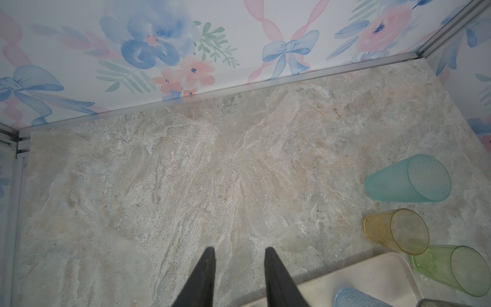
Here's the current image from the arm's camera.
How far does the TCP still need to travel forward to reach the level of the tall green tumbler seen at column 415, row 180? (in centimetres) Roughly 19.0 centimetres.
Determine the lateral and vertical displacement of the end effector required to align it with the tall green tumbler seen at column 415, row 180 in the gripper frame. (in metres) Go 0.306 metres to the right and 0.085 metres down.
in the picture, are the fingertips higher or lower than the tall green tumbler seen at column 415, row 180 In the picture, the fingertips appear lower than the tall green tumbler seen at column 415, row 180.
